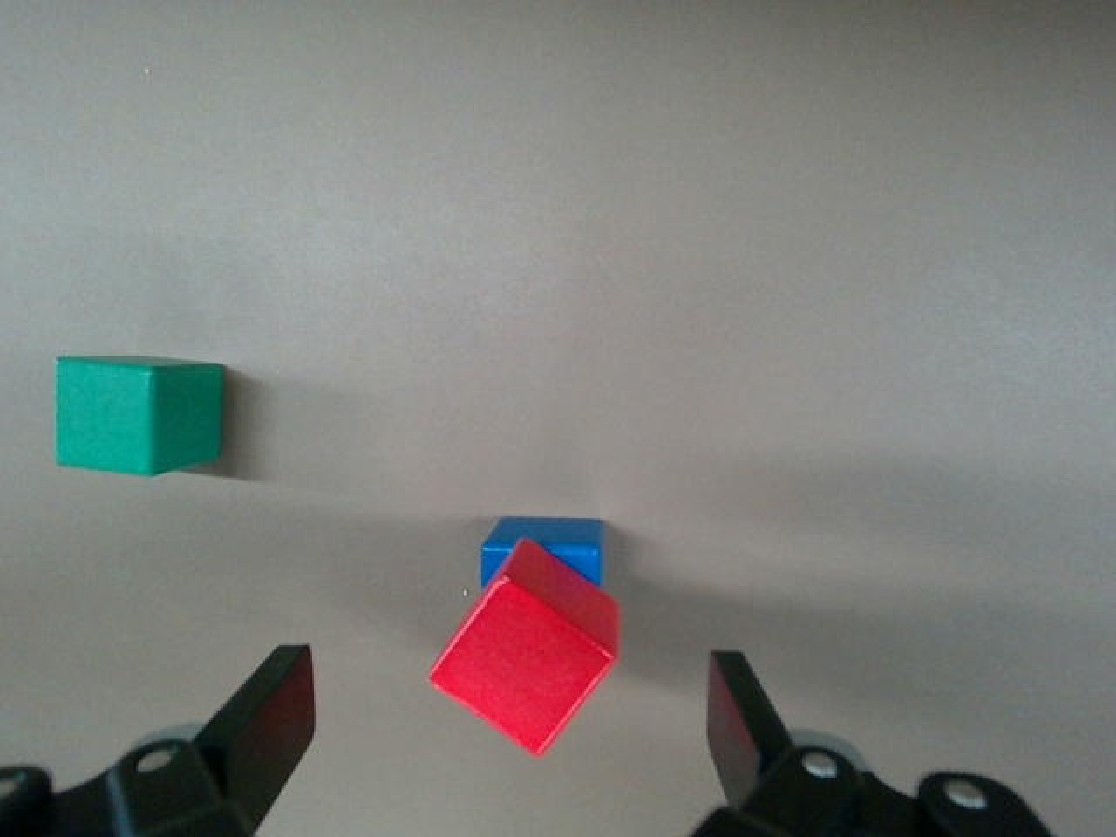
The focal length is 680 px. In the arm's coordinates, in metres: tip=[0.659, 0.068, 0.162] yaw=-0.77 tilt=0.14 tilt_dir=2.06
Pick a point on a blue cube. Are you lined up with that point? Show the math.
Blue cube: at (544, 544)
Where the gripper would land: (571, 542)
Error right in the image ≈ -0.012 m
Error up in the image ≈ -0.001 m
Image right, in the arm's axes = (cos(yaw), sin(yaw)) = (cos(-0.77), sin(-0.77)) = (0.718, -0.696)
Image up, in the arm's axes = (-sin(yaw), cos(yaw)) = (0.696, 0.718)
Move = error right · image right + error up · image up = -0.012 · (0.718, -0.696) + (-0.001) · (0.696, 0.718) = (-0.009, 0.008) m
New position = tip + move = (0.659, 0.068) + (-0.009, 0.008) = (0.650, 0.076) m
Distance to move = √((-0.009)² + 0.008²) = 0.012 m
Lined up (within 0.02 m)? 0.012 < 0.02, so yes
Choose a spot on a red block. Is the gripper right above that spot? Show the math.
Red block: at (527, 663)
Where the gripper would land: (571, 542)
Error right in the image ≈ -0.010 m
Error up in the image ≈ -0.029 m
Image right, in the arm's axes = (cos(yaw), sin(yaw)) = (cos(-0.77), sin(-0.77)) = (0.718, -0.696)
Image up, in the arm's axes = (-sin(yaw), cos(yaw)) = (0.696, 0.718)
Move = error right · image right + error up · image up = -0.010 · (0.718, -0.696) + (-0.029) · (0.696, 0.718) = (-0.027, -0.014) m
New position = tip + move = (0.659, 0.068) + (-0.027, -0.014) = (0.632, 0.054) m
Distance to move = √((-0.027)² + (-0.014)²) = 0.030 m
Lined up (within 0.02 m)? 0.030 ≥ 0.02, so no
